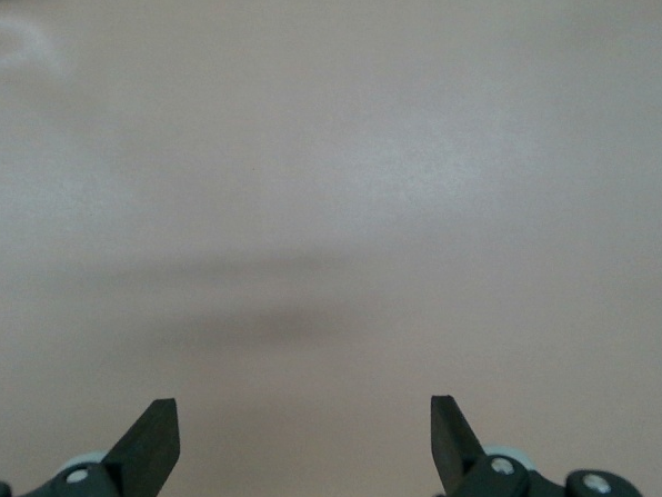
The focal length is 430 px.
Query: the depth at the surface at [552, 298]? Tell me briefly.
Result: Maybe 60.4 centimeters.
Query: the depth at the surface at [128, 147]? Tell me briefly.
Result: Maybe 61.7 centimeters.
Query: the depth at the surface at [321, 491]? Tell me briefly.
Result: Maybe 65.5 centimeters.
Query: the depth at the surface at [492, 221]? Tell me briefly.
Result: Maybe 59.8 centimeters.
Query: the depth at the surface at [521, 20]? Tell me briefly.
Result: Maybe 56.7 centimeters.
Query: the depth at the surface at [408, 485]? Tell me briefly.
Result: Maybe 64.6 centimeters.
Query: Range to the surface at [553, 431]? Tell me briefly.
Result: Looks like 62.3 centimeters.
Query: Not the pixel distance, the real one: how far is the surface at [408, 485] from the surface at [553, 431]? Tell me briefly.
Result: 22.9 centimeters
